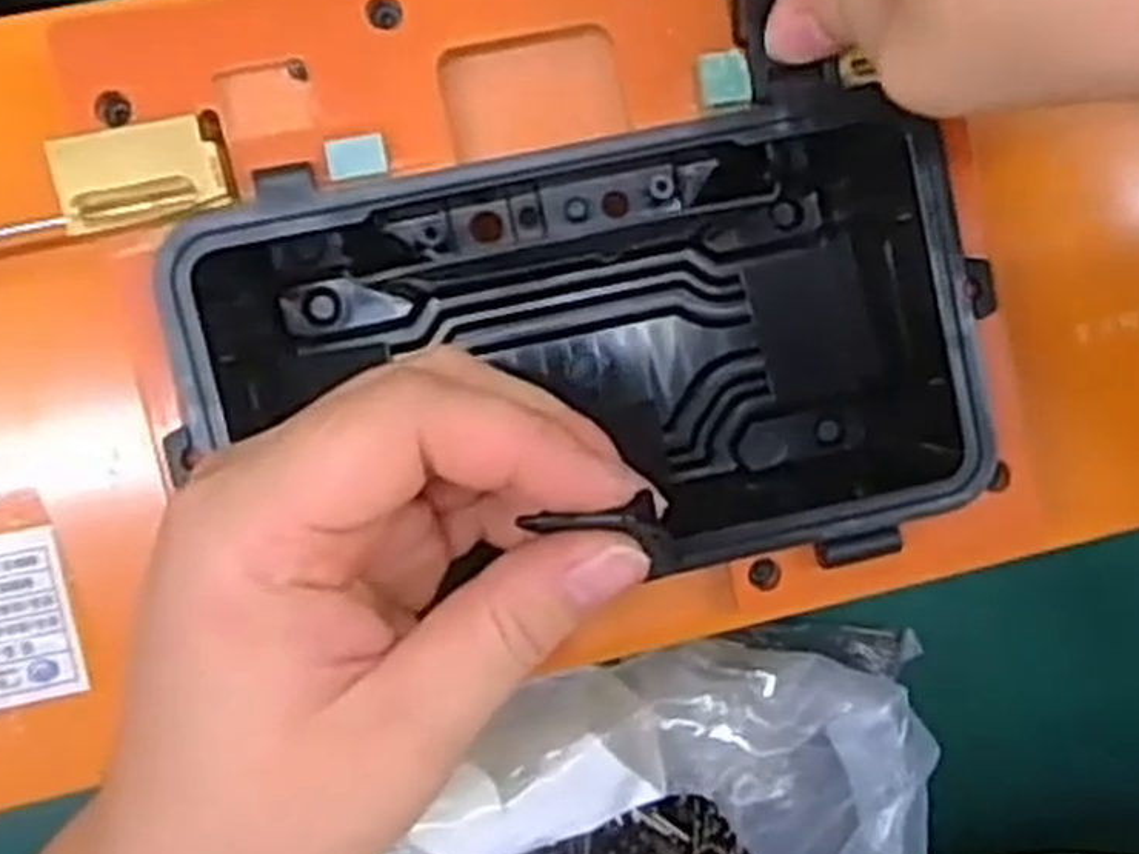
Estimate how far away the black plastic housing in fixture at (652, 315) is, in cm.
30.7
